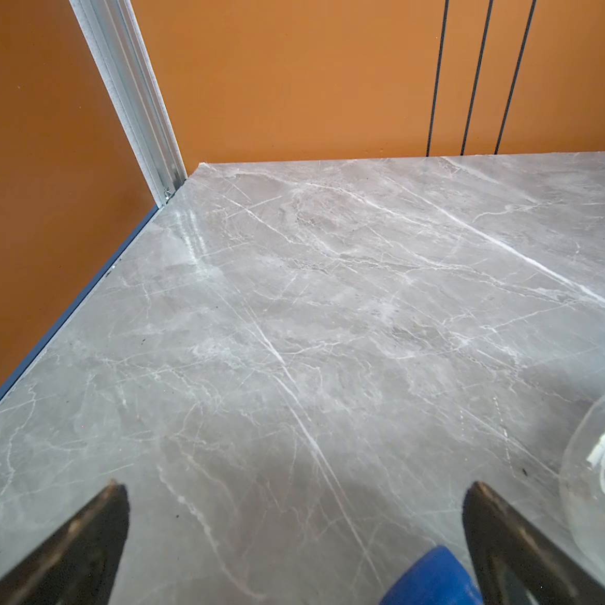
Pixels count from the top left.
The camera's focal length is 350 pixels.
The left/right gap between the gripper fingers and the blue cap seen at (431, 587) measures 4.4 cm to the right.
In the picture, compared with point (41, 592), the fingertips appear higher.
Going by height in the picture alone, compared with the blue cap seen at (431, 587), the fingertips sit higher.
